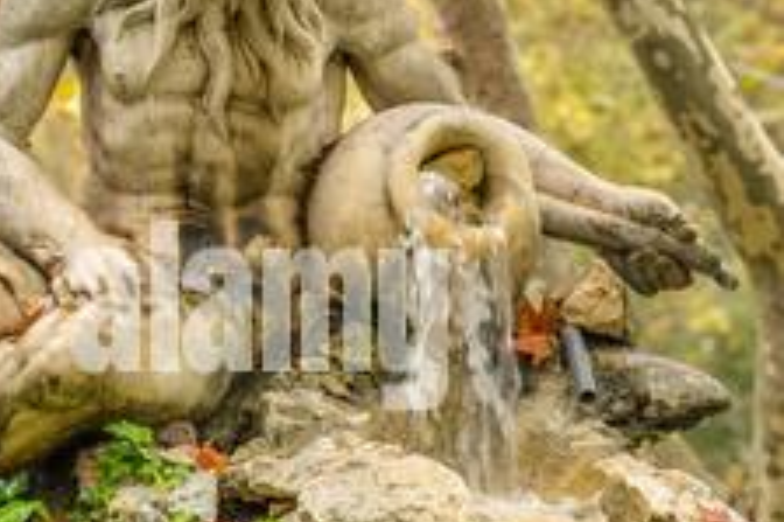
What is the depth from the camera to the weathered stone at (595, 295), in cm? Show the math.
Edges: (597, 258), (597, 337)
Actual size across the line of sight ≈ 21.0 cm
Size in the image = 337 − 258 = 79 px
Focal length ≈ 2030 px
Depth = focal length × actual size ÷ size in the image = 2030 × 21.0 ÷ 79 = 539.6 cm
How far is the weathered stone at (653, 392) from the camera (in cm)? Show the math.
Edges: (596, 389), (731, 405)
Actual size across the line of sight ≈ 35.0 cm
Size in the image = √((731 − 596)² + (405 − 389)²) = 136 px
Depth = focal length × actual size ÷ size in the image = 2030 × 35.0 ÷ 136 = 522.4 cm
